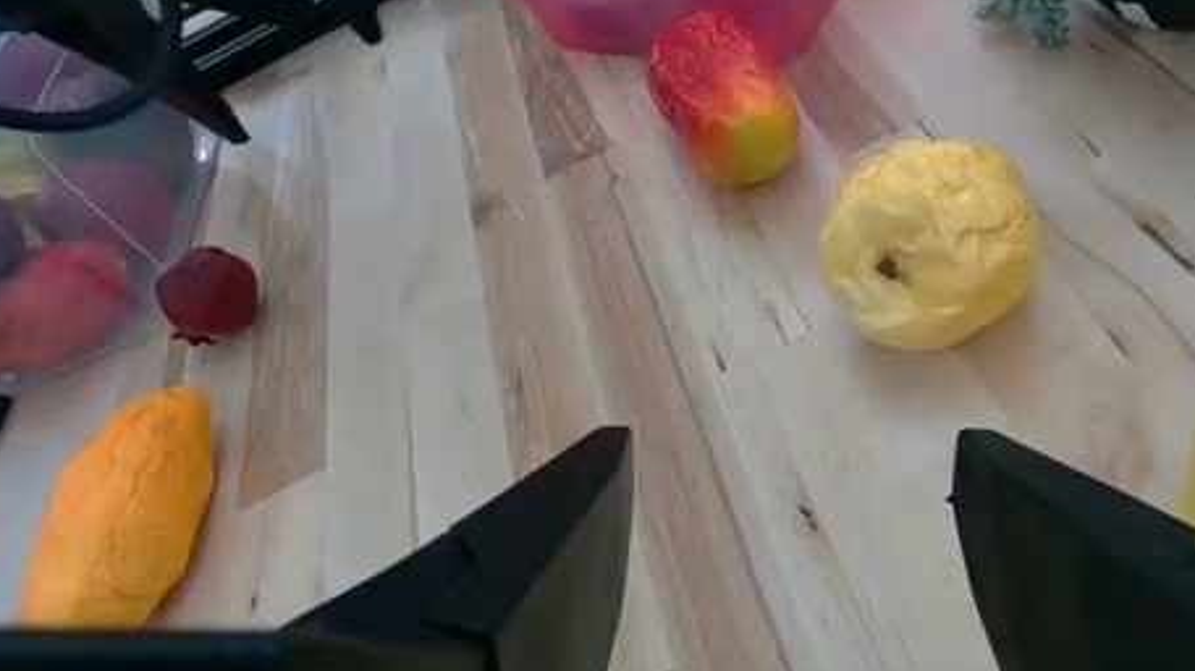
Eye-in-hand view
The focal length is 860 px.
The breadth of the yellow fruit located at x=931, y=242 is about 0.07 m.
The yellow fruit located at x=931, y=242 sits 0.26 m from the camera.
